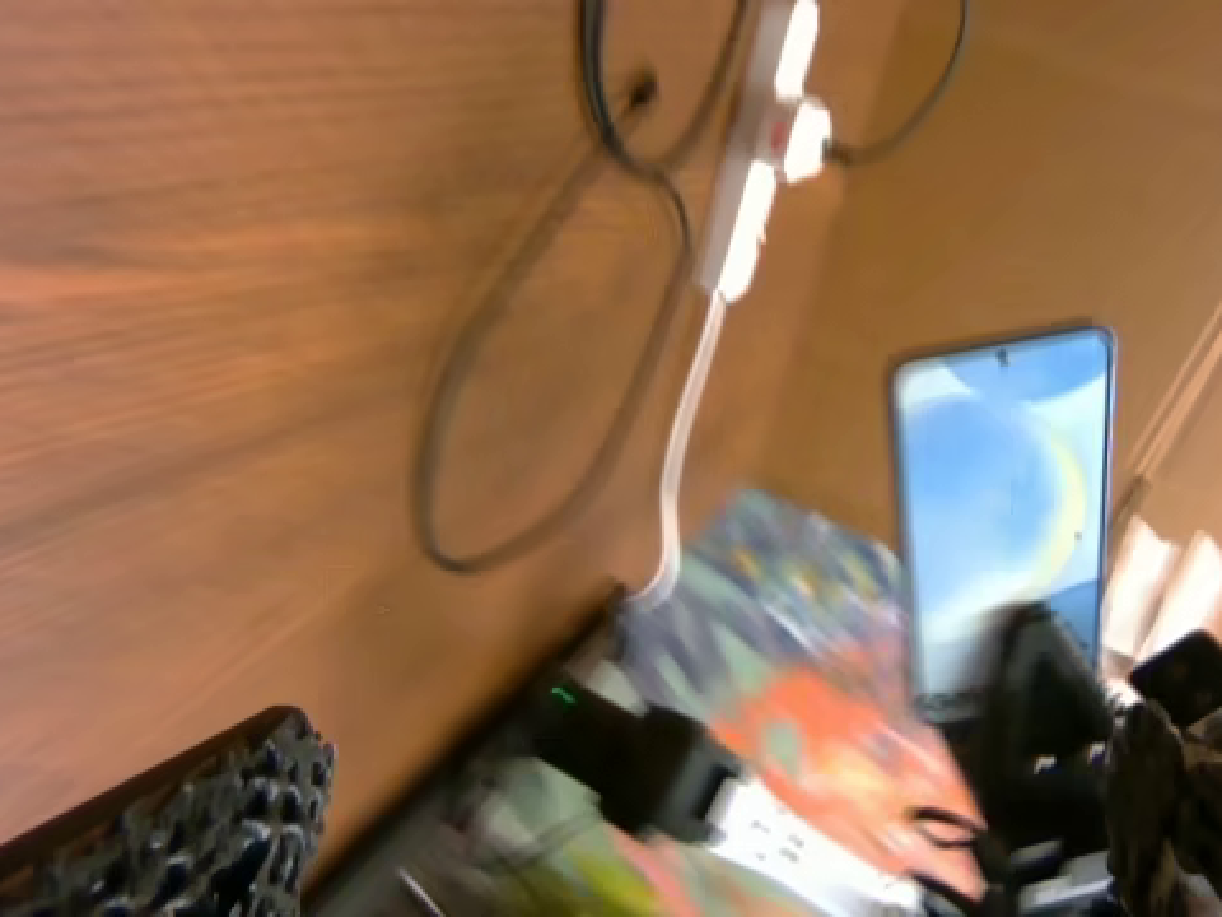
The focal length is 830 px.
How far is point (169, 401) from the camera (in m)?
0.255
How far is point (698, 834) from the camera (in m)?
0.555
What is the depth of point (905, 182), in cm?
94.8
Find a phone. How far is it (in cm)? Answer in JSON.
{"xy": [999, 406], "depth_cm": 27.4}
